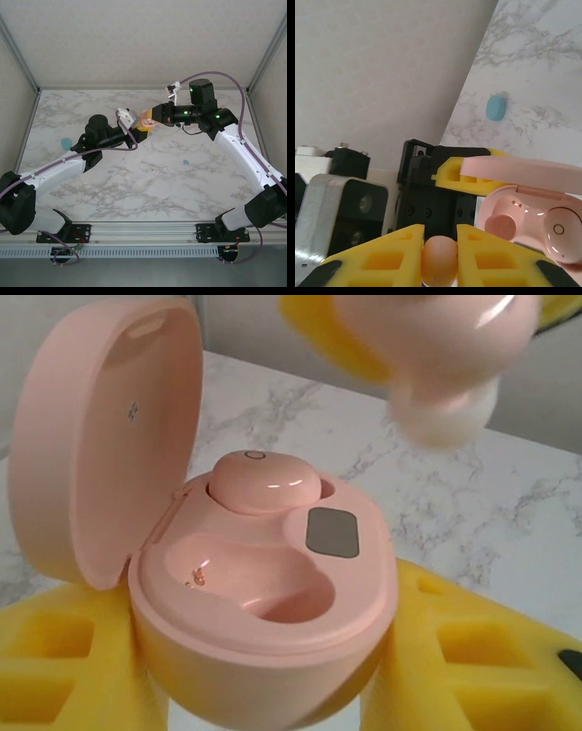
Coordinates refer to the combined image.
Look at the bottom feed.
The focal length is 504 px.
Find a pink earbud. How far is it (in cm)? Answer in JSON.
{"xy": [435, 324], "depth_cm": 4.5}
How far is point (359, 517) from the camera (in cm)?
8.9
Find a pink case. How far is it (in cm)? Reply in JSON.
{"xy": [261, 644], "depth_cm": 5.9}
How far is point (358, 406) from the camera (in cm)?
65.6
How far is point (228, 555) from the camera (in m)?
0.079
